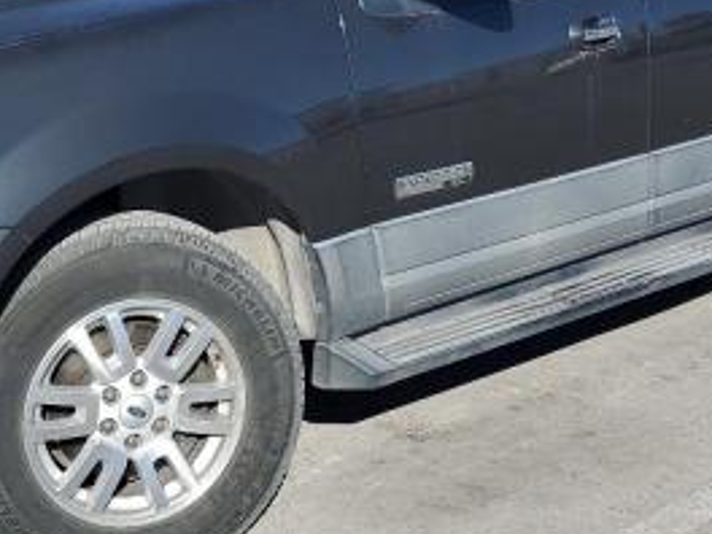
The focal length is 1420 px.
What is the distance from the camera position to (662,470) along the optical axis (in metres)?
4.12

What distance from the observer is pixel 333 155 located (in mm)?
3679

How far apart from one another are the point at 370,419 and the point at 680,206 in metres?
1.25

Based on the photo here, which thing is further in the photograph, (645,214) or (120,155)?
(645,214)

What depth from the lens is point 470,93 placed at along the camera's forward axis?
3981 millimetres

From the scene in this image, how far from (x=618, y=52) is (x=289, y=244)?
1318mm

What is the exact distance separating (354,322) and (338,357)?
116 millimetres

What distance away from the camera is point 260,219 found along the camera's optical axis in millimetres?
3780

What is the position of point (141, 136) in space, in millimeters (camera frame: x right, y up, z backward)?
(-500, 304, -3287)

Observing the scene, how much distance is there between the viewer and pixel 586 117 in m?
4.33

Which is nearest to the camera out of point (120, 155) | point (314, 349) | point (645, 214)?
point (120, 155)

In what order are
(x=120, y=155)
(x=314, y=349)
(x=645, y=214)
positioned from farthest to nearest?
1. (x=645, y=214)
2. (x=314, y=349)
3. (x=120, y=155)

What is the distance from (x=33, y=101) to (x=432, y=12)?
1247 millimetres

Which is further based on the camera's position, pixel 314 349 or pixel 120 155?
pixel 314 349

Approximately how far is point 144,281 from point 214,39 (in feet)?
2.06

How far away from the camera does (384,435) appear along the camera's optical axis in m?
4.40

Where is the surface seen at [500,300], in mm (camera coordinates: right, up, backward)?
(417, -95, -4213)

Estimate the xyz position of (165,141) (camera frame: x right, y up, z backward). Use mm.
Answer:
(-448, 295, -3325)

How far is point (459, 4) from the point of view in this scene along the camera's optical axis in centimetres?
396

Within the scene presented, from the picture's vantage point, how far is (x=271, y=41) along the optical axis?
11.7ft

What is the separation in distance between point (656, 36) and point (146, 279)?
1993 mm

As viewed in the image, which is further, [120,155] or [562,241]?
[562,241]

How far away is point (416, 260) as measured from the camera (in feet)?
13.0
